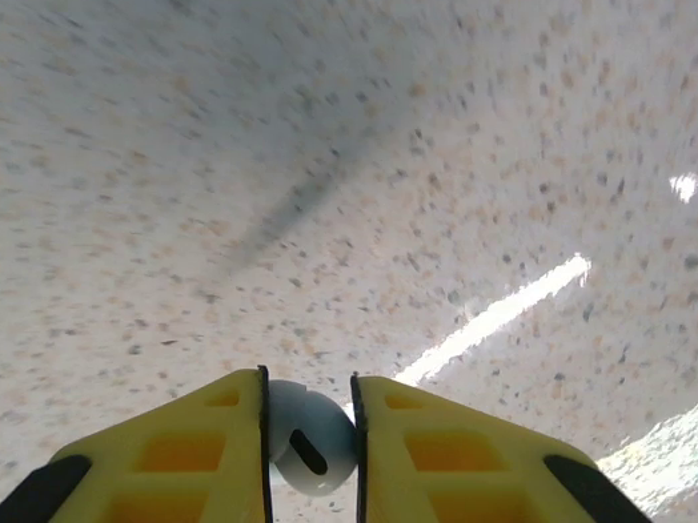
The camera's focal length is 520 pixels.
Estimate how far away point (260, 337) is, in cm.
15.6
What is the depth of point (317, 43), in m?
0.132
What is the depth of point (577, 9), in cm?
12.3
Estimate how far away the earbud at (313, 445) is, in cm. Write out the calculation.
Physical size ≈ 1.6 cm
Opposite edges: (313, 391), (313, 495)
Size in pixels = 495 − 391 = 104 px
Depth = focal length × physical size ÷ size in pixels = 520 × 1.6 ÷ 104 = 8.0 cm
